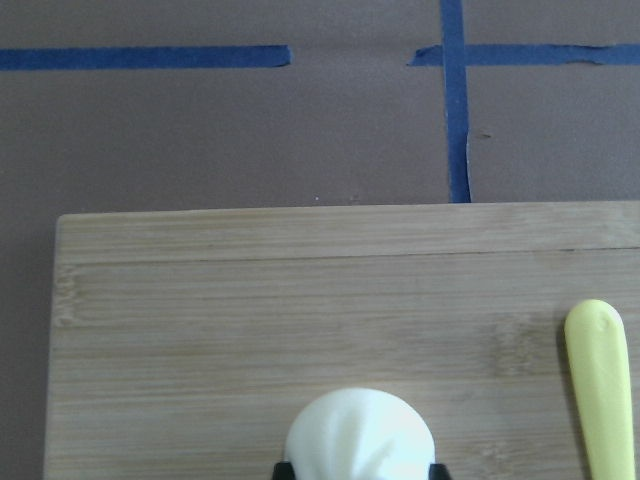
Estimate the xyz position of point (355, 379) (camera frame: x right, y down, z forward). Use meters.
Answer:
(0.012, 0.051, 0.167)

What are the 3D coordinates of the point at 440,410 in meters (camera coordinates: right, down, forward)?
(0.043, 0.062, 0.166)

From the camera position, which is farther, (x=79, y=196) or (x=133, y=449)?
(x=79, y=196)

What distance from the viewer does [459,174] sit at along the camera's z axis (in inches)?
7.74

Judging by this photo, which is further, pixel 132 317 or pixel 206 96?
pixel 206 96

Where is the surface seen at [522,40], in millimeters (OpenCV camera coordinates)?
(90, -88, 206)

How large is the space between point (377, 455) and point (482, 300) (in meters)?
0.07

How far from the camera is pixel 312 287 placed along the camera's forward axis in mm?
171

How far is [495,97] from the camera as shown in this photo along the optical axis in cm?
20.2

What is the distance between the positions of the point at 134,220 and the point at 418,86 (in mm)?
130

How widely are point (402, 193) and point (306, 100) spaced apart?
57 mm

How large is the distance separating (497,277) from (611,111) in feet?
0.32

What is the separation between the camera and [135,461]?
0.528ft

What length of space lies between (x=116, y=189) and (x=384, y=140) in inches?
4.48

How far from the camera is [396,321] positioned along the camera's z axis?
0.559ft

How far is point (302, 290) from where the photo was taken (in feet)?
0.56

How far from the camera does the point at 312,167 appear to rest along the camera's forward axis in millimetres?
195

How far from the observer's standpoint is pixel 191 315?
168 mm

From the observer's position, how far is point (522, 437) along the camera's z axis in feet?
0.54

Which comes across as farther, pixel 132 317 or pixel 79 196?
pixel 79 196
